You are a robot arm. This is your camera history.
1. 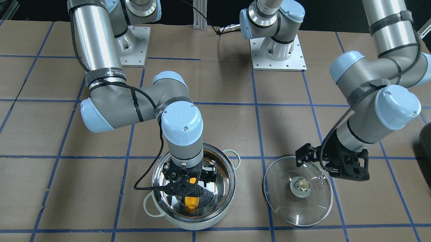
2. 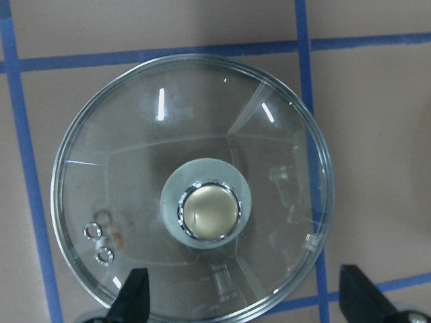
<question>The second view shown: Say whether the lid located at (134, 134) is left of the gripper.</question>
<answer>yes</answer>
